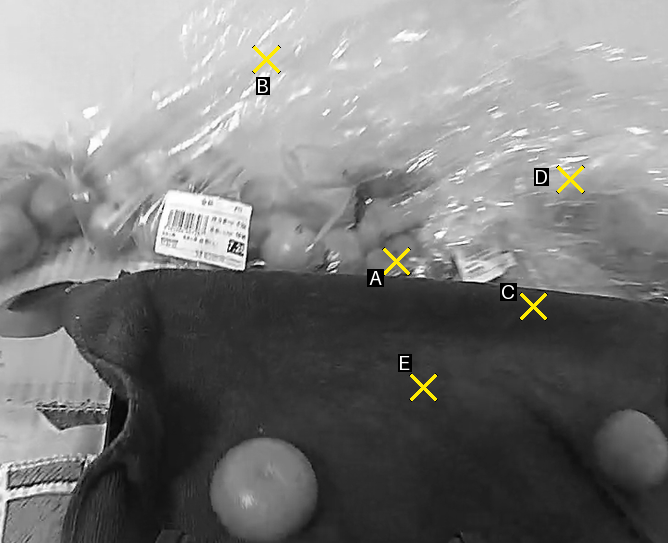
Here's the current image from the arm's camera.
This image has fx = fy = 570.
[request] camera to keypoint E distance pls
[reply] 277 mm
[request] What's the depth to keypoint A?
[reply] 315 mm
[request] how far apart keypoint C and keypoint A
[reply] 80 mm
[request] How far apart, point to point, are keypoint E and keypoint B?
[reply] 192 mm
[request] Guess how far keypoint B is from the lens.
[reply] 291 mm
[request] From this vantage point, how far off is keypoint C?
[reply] 301 mm
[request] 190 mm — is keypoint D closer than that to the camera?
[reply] no
